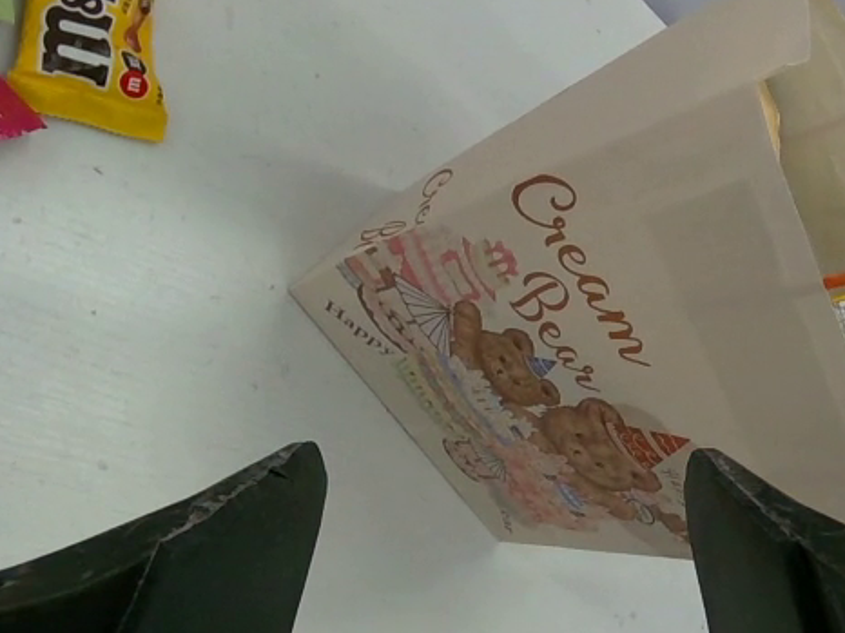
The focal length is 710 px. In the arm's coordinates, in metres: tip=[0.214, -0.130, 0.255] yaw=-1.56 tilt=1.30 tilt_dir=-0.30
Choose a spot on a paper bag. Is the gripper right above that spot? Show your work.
Paper bag: pixel (590, 301)
Going straight down, the gripper lands at: (108, 523)
Offset right in the image ~ 0.099 m
Offset up in the image ~ 0.081 m
Image right, in the arm's axes = (cos(yaw), sin(yaw)) = (cos(-1.56), sin(-1.56)) = (0.011, -1.000)
Image up, in the arm's axes = (-sin(yaw), cos(yaw)) = (1.000, 0.011)
Move = offset right * image right + offset up * image up = 0.099 * (0.011, -1.000) + 0.081 * (1.000, 0.011) = (0.082, -0.098) m
Target = tip + move = (0.214, -0.130) + (0.082, -0.098) = (0.296, -0.228) m
Distance to move = sqrt(0.082**2 + (-0.098)**2) = 0.128 m
Lined up (within 0.02 m)? 0.128 >= 0.02, so no
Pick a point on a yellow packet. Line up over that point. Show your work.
Yellow packet: pixel (82, 68)
Going straight down, the gripper lands at: (108, 523)
Offset right in the image ~ -0.048 m
Offset up in the image ~ 0.195 m
Image right, in the arm's axes = (cos(yaw), sin(yaw)) = (cos(-1.56), sin(-1.56)) = (0.011, -1.000)
Image up, in the arm's axes = (-sin(yaw), cos(yaw)) = (1.000, 0.011)
Move = offset right * image right + offset up * image up = -0.048 * (0.011, -1.000) + 0.195 * (1.000, 0.011) = (0.194, 0.050) m
Target = tip + move = (0.214, -0.130) + (0.194, 0.050) = (0.408, -0.080) m
Distance to move = sqrt(0.194**2 + 0.050**2) = 0.200 m
Lined up to begin with (within 0.02 m)? 0.200 >= 0.02, so no
